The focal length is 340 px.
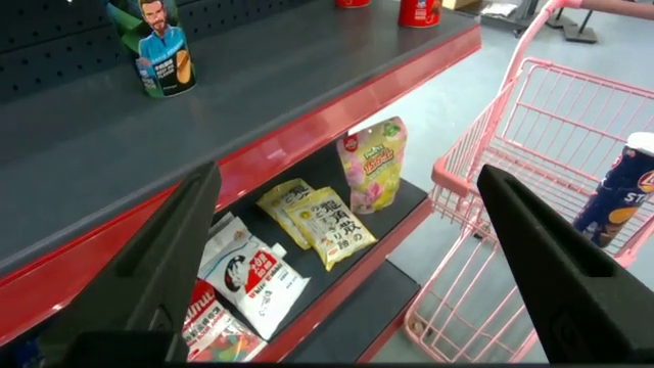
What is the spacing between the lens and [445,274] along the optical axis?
1152mm

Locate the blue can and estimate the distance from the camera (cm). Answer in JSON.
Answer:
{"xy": [618, 189], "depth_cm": 53.6}

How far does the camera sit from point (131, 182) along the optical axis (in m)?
0.29

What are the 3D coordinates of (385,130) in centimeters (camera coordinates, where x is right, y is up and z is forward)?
(12.6, 13.1, 70.5)

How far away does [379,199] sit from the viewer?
758 mm

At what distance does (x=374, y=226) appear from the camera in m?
0.74

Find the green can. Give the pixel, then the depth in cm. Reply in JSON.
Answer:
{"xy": [158, 46], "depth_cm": 35.7}

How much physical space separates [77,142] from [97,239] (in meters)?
0.15

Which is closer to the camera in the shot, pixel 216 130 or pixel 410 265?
pixel 216 130

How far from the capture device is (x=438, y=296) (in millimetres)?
1089

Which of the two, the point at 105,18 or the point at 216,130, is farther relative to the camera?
the point at 105,18

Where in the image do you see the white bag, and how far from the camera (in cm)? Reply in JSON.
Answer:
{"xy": [250, 281], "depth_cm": 62.4}

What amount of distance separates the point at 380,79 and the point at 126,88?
32.5 cm

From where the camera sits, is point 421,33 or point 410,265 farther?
point 410,265

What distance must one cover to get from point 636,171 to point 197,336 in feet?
2.46

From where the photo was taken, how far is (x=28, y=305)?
0.24 m

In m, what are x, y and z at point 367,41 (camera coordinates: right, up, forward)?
(0.059, 0.218, 0.479)

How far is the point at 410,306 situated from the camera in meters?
1.00

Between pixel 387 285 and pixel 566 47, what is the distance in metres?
2.63

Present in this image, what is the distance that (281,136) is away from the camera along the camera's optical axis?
1.115 feet

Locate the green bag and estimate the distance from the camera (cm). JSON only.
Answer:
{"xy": [373, 163], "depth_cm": 70.8}
